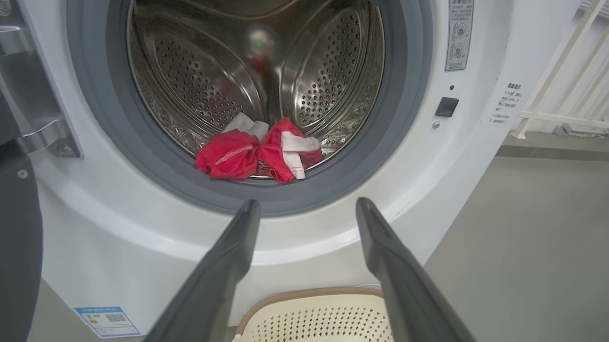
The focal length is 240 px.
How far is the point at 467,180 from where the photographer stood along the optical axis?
326 millimetres

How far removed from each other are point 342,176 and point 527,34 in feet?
0.798

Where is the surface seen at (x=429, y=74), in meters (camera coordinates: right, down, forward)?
(0.134, -0.103, 0.250)

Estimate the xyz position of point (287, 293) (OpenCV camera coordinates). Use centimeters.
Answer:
(-2.7, 20.8, 41.0)

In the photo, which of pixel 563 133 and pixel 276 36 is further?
pixel 563 133

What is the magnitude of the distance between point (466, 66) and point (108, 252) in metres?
0.480

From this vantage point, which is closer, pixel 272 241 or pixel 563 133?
pixel 272 241

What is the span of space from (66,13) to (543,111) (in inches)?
77.53

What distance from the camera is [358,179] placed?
315 millimetres

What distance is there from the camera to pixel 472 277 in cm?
63.0

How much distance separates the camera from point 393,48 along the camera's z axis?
9.86 inches

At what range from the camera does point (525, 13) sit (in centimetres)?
20.9

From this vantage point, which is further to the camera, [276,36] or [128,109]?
[276,36]

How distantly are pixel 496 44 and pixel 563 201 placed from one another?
3.910ft

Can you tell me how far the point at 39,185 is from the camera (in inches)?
9.33

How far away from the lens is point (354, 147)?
0.339 metres

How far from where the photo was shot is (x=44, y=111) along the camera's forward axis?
20.3 centimetres

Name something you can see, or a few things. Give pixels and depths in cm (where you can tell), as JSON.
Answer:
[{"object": "drum", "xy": [189, 93]}, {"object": "clothes", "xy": [258, 153], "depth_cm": 39.3}]
